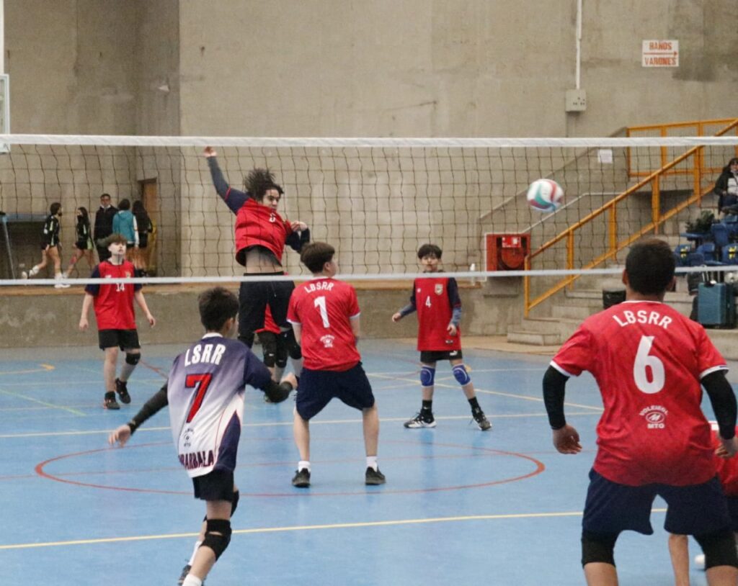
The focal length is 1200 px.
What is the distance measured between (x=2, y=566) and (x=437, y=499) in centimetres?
287

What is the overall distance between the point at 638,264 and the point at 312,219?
728 inches

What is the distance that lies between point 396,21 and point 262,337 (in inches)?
476

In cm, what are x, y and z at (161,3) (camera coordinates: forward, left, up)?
(2394, 415, 579)

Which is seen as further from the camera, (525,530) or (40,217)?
(40,217)

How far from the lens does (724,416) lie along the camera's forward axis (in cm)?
438

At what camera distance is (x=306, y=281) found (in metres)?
8.58

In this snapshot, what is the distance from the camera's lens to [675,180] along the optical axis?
2305cm

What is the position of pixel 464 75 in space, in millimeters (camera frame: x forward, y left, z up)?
(22859, -1826, 4168)

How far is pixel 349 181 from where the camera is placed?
74.3 ft

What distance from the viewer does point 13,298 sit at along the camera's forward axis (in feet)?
66.8

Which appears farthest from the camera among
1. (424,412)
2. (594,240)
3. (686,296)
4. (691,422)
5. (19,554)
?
(594,240)

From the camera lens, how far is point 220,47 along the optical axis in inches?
894

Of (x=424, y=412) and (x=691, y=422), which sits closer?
(x=691, y=422)

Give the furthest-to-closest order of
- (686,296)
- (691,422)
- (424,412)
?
(686,296) → (424,412) → (691,422)

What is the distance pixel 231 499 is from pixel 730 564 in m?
2.18

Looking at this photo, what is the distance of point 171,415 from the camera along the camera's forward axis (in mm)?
5418

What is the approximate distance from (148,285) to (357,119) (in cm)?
507

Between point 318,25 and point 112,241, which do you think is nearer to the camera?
point 112,241

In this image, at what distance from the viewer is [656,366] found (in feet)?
14.1

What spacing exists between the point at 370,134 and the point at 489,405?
35.6 feet

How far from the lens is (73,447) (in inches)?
394

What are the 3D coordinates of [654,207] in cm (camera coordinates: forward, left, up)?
(2155, -515, 154)
